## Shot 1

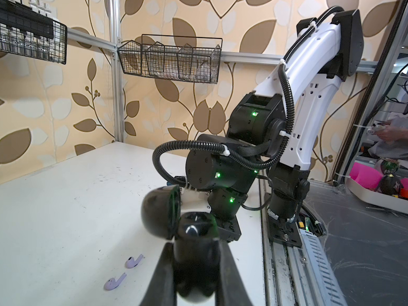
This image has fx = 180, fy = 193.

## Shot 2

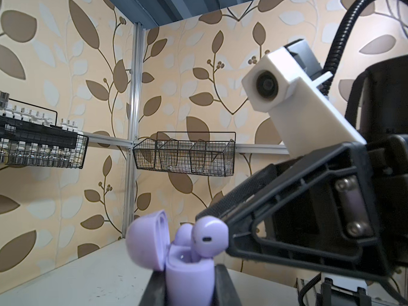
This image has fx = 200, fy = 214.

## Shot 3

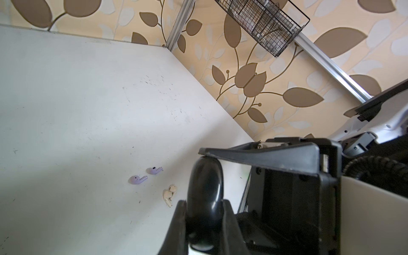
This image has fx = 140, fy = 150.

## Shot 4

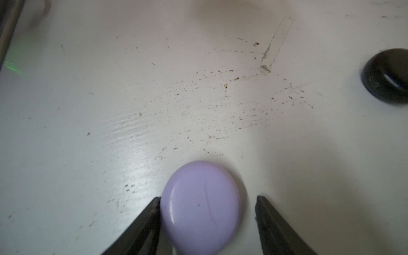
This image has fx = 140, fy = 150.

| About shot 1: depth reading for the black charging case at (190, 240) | 2.7 in |
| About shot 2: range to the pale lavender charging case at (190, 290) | 2.8 in |
